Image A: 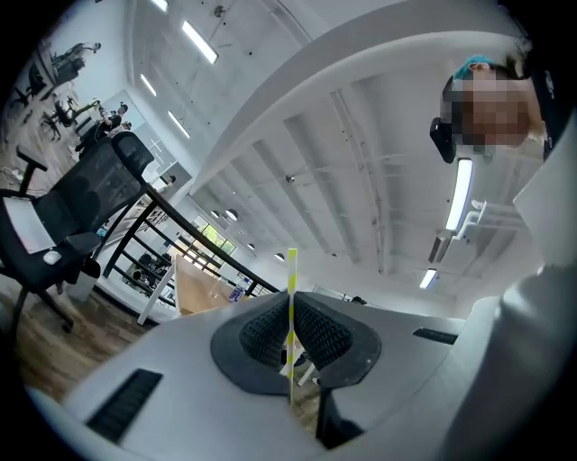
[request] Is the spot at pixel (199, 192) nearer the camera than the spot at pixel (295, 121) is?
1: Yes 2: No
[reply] 2
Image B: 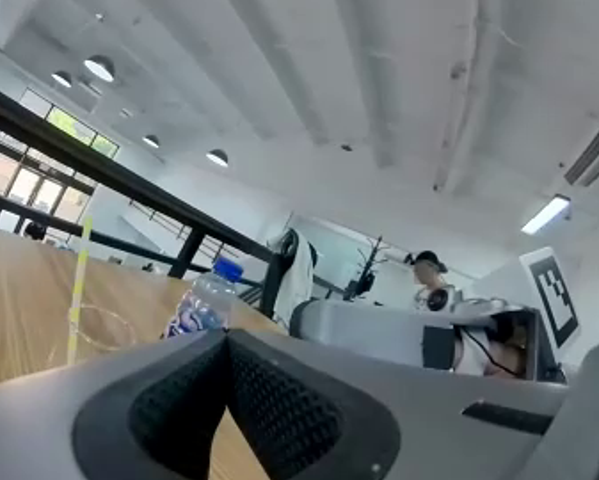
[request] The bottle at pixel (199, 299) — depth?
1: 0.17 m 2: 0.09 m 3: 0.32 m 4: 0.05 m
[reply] 3
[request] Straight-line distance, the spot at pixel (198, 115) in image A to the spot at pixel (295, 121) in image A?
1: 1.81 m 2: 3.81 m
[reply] 2
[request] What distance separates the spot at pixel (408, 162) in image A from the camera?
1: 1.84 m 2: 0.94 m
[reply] 1
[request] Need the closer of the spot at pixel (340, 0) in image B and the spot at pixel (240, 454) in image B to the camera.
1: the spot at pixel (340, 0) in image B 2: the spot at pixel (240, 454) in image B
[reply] 2
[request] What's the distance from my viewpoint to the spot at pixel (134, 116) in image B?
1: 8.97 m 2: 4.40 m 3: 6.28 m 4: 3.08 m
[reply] 3
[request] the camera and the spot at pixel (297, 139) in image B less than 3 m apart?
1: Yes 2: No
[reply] 2
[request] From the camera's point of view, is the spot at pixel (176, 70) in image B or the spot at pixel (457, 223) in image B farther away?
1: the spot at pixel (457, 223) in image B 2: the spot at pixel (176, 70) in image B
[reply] 1
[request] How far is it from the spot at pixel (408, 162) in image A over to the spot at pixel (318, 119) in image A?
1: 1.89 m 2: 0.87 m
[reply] 1
